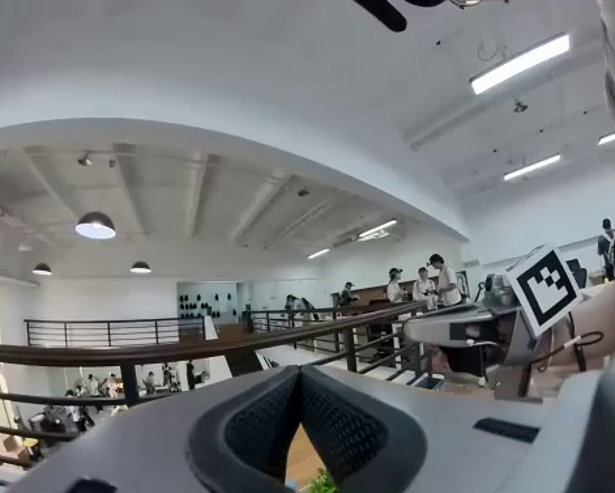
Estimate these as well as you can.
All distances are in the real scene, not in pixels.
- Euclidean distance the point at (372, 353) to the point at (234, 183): 4.05 m.
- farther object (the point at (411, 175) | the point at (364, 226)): The point at (364, 226).
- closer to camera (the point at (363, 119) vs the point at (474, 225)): The point at (363, 119).
